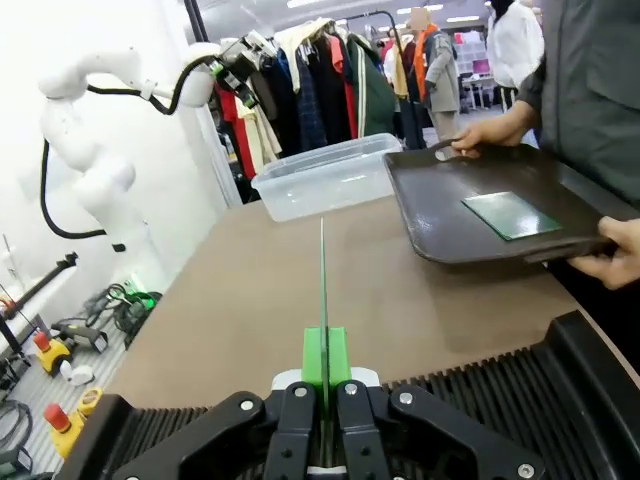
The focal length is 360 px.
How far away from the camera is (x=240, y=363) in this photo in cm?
39.8

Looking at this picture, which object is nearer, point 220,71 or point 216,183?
point 220,71

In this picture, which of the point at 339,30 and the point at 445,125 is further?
the point at 445,125

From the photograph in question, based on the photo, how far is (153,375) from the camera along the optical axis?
1.341 feet

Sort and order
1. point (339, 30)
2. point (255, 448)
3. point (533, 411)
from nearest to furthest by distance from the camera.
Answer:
point (255, 448), point (533, 411), point (339, 30)

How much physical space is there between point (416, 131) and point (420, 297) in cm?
330.3

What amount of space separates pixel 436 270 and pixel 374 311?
109 millimetres

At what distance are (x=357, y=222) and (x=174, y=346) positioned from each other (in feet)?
1.30

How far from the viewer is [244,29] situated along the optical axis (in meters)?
5.19

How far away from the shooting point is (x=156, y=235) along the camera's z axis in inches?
78.71

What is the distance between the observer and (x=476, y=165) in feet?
2.02

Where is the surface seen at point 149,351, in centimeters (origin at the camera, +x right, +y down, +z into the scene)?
(-24.6, 14.7, 46.3)

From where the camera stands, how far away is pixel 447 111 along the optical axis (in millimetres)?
3012

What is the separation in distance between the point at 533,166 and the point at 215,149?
197.9 cm

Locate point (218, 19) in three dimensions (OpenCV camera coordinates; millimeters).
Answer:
(-1422, -3189, 4155)

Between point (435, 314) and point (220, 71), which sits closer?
point (435, 314)

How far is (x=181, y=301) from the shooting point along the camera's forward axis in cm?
57.8

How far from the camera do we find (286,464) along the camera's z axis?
85 millimetres

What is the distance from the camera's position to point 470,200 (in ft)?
1.58

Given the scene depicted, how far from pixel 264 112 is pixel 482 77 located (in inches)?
270.31

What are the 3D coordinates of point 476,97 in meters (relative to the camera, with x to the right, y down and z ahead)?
(3.374, -3.292, 6.849)

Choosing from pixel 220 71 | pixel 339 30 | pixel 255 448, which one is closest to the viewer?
pixel 255 448

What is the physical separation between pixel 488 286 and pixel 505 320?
2.59 inches
